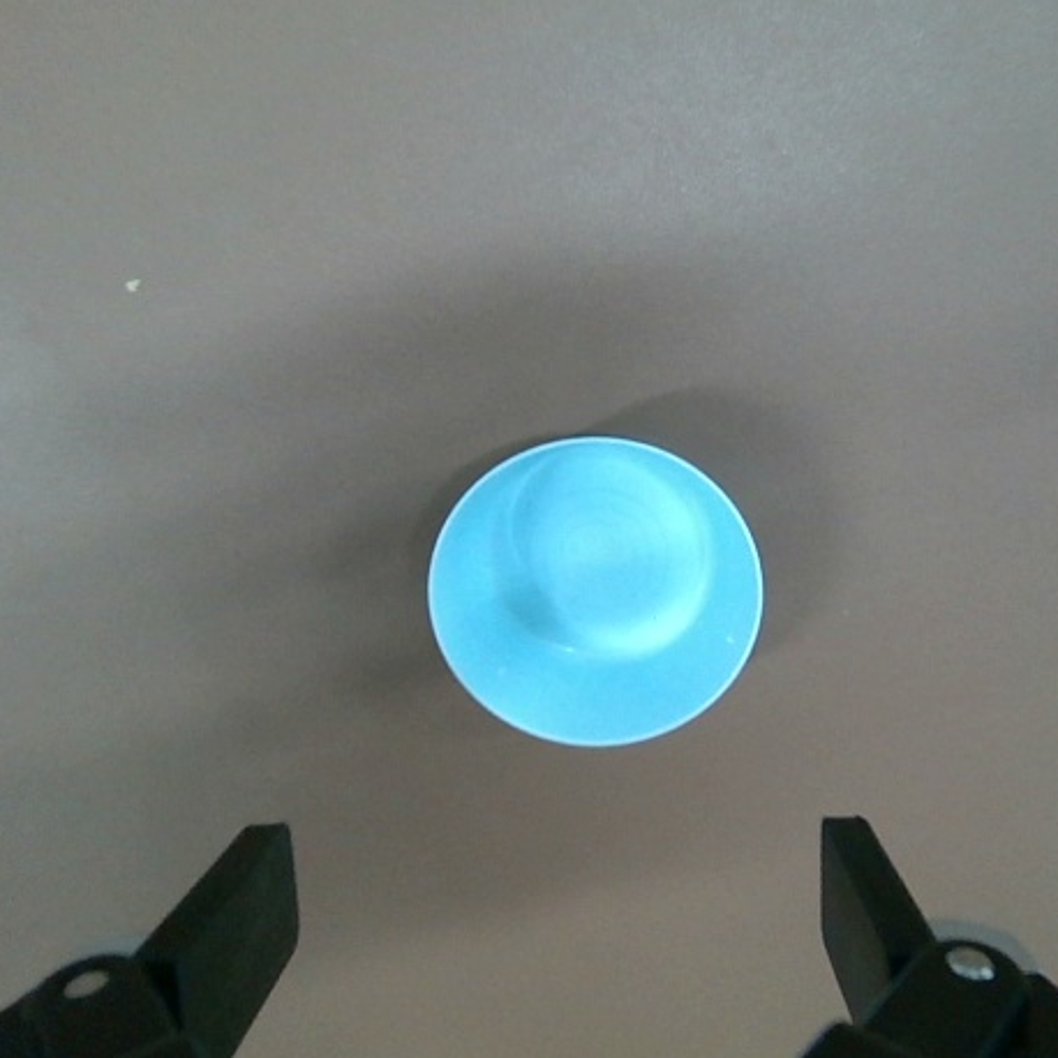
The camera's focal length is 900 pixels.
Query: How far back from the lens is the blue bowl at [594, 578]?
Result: ~37.3 centimeters
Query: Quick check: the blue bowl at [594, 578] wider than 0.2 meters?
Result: no
